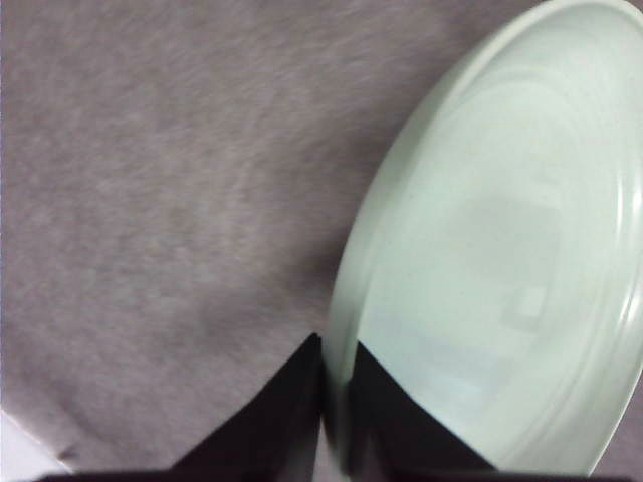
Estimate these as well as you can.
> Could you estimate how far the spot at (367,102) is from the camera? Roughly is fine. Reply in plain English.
It's 8 in away.
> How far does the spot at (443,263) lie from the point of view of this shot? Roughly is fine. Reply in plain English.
6 in from the camera.
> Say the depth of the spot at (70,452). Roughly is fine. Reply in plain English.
The depth is 7 in.
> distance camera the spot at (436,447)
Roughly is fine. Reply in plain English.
Close to 3 in.
